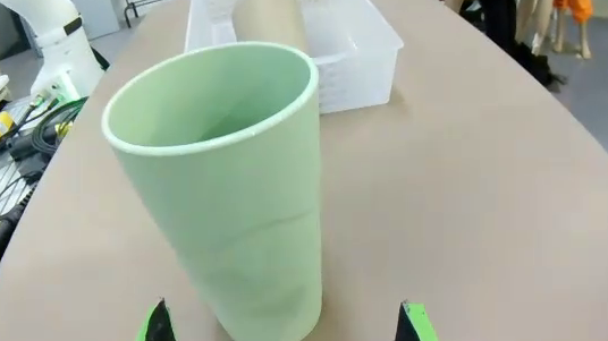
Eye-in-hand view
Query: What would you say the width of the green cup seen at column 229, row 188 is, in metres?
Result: Measured across, the green cup seen at column 229, row 188 comes to 0.070 metres.
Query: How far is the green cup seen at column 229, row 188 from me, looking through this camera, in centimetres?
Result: The green cup seen at column 229, row 188 lies at roughly 13.4 centimetres from the camera.
